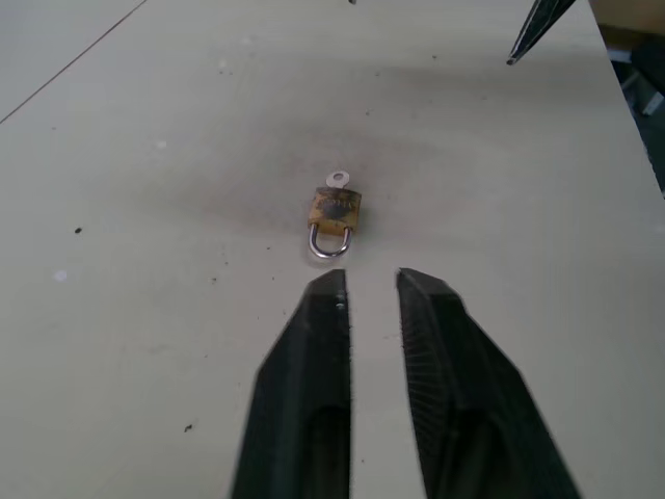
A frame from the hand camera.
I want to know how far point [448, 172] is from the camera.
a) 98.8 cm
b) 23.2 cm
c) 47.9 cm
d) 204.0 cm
b
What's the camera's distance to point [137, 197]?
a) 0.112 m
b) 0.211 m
b
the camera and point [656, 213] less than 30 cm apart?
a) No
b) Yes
b
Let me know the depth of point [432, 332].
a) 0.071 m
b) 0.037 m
a
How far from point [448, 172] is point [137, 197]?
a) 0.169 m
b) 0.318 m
a
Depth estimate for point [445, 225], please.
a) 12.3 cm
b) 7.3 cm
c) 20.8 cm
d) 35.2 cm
c
